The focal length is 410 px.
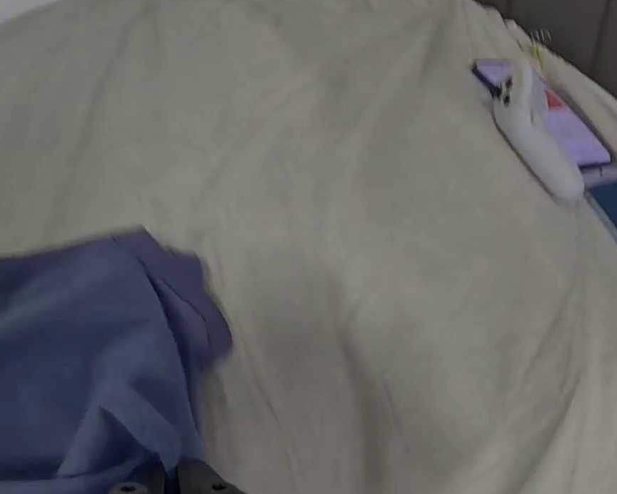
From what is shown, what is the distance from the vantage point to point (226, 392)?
0.181m

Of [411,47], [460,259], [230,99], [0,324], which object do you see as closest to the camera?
[0,324]

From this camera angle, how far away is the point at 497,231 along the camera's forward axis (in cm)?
26.4

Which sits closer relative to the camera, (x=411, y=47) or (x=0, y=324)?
(x=0, y=324)

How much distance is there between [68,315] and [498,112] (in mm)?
375

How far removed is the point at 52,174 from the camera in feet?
0.911

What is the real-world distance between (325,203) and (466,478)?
17.9 cm

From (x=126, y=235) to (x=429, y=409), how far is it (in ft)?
0.646

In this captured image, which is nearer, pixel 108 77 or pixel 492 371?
pixel 492 371

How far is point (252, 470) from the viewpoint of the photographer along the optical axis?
0.159m

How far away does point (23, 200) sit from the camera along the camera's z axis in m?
0.258

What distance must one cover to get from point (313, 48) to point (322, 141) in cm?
17.0

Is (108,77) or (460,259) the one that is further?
(108,77)

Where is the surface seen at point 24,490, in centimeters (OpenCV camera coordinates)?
(-11.8, 10.9, 12.4)

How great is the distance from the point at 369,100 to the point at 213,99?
0.448 feet

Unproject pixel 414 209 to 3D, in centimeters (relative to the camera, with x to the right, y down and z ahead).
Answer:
(7.1, -2.5, 26.9)

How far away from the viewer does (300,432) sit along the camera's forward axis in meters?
0.173

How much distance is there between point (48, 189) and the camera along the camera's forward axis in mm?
266

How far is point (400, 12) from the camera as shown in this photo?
50.0cm

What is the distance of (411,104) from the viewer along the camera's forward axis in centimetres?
34.6

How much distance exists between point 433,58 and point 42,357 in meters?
0.445

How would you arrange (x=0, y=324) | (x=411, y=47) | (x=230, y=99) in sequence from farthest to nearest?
(x=411, y=47)
(x=230, y=99)
(x=0, y=324)

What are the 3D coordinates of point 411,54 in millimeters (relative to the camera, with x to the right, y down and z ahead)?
(120, -201, 405)
